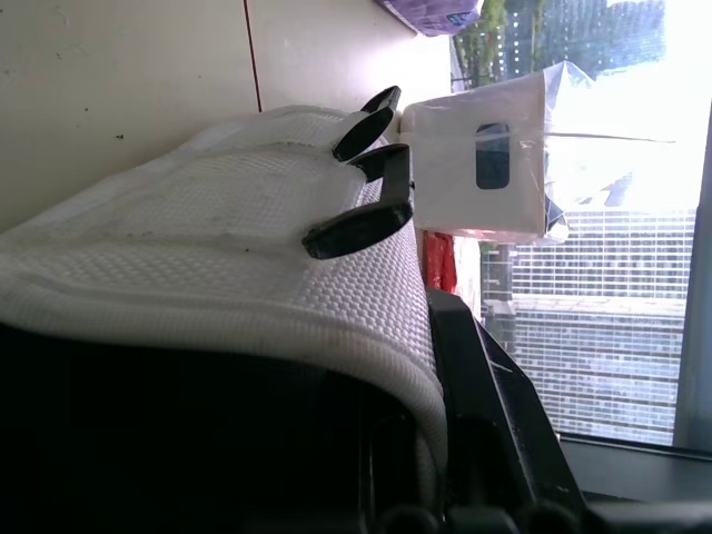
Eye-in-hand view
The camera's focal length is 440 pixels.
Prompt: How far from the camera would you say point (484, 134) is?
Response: 14.6 inches

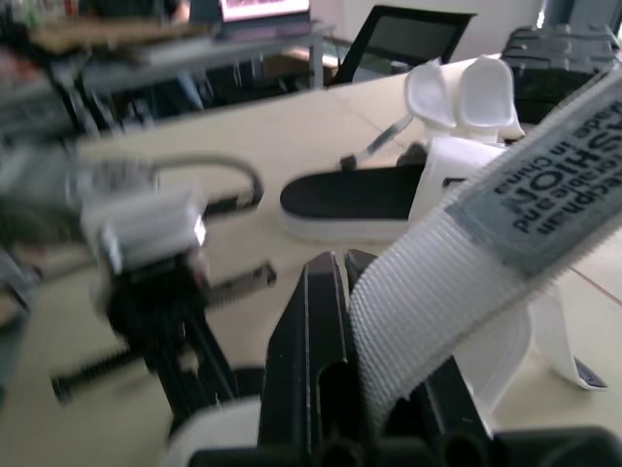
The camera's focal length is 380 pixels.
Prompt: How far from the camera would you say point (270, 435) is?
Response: 2.4 inches

